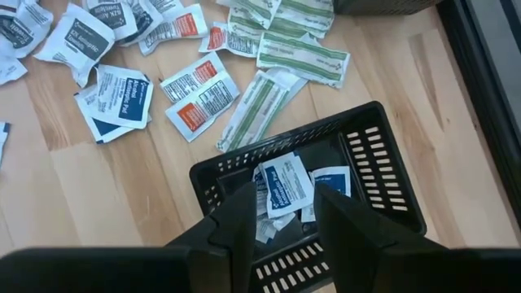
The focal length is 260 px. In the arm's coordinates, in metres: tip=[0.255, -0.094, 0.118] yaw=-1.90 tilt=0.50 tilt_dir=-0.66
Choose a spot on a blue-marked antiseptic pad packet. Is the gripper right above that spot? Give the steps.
Blue-marked antiseptic pad packet: at (288, 182)
Where the gripper would land: (247, 183)
Offset right in the image: about 0.034 m
Offset up in the image: about 0.001 m
Image right, in the arm's axes = (cos(yaw), sin(yaw)) = (cos(-1.90), sin(-1.90)) = (-0.323, -0.946)
Image up, in the arm's axes = (-sin(yaw), cos(yaw)) = (0.946, -0.323)
Move = offset right * image right + offset up * image up = 0.034 * (-0.323, -0.946) + 0.001 * (0.946, -0.323) = (-0.010, -0.032) m
Target = tip + move = (0.255, -0.094) + (-0.010, -0.032) = (0.245, -0.126) m
Distance to move = sqrt((-0.010)^2 + (-0.032)^2) = 0.034 m
Lined up (within 0.02 m)? 0.034 >= 0.02, so no
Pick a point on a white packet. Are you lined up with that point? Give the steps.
White packet: at (194, 112)
Where the gripper would land: (247, 183)
Offset right in the image: about -0.049 m
Offset up in the image: about 0.062 m
Image right, in the arm's axes = (cos(yaw), sin(yaw)) = (cos(-1.90), sin(-1.90)) = (-0.323, -0.946)
Image up, in the arm's axes = (-sin(yaw), cos(yaw)) = (0.946, -0.323)
Move = offset right * image right + offset up * image up = -0.049 * (-0.323, -0.946) + 0.062 * (0.946, -0.323) = (0.074, 0.026) m
Target = tip + move = (0.255, -0.094) + (0.074, 0.026) = (0.329, -0.068) m
Distance to move = sqrt(0.074^2 + 0.026^2) = 0.078 m
Lined up (within 0.02 m)? 0.078 >= 0.02, so no
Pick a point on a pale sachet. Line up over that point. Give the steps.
Pale sachet: at (80, 41)
Where the gripper would land: (247, 183)
Offset right in the image: about -0.143 m
Offset up in the image: about 0.118 m
Image right, in the arm's axes = (cos(yaw), sin(yaw)) = (cos(-1.90), sin(-1.90)) = (-0.323, -0.946)
Image up, in the arm's axes = (-sin(yaw), cos(yaw)) = (0.946, -0.323)
Move = offset right * image right + offset up * image up = -0.143 * (-0.323, -0.946) + 0.118 * (0.946, -0.323) = (0.158, 0.097) m
Target = tip + move = (0.255, -0.094) + (0.158, 0.097) = (0.413, 0.003) m
Distance to move = sqrt(0.158^2 + 0.097^2) = 0.185 m
Lined up before the move (within 0.02 m)? 0.185 >= 0.02, so no
